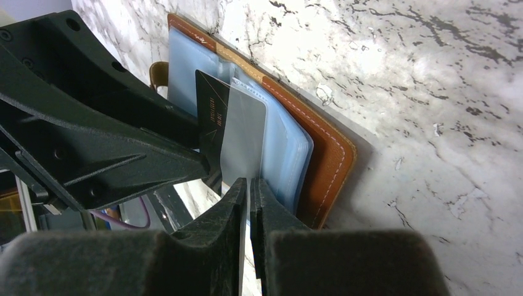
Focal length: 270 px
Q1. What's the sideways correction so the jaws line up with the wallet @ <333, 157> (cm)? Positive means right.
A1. 3.5

